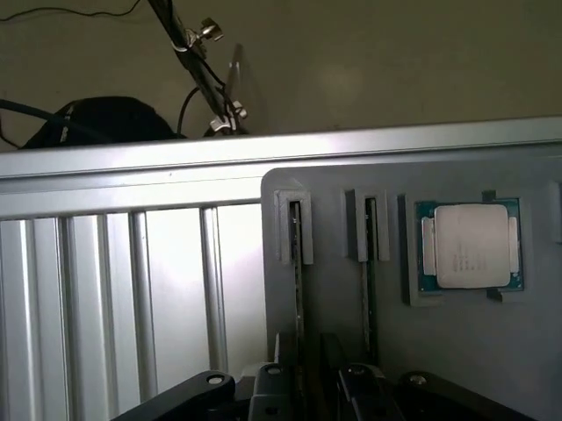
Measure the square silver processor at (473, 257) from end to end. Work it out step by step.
True size ≈ 4.2 cm
Endpoints: (472, 205), (475, 288)
Apparent size = √((475 − 472)² + (288 − 205)²) = 83 px
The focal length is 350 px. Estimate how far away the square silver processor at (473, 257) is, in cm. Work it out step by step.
Distance from the camera = focal length × true size / apparent size = 350 × 4.2 / 83 = 17.7 cm
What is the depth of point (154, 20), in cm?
105.8
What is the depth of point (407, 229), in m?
0.176
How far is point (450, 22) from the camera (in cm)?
108.0
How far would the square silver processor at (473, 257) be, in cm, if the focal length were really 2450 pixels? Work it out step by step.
Distance from the camera = focal length × true size / apparent size = 2450 × 4.2 / 83 = 124.0 cm
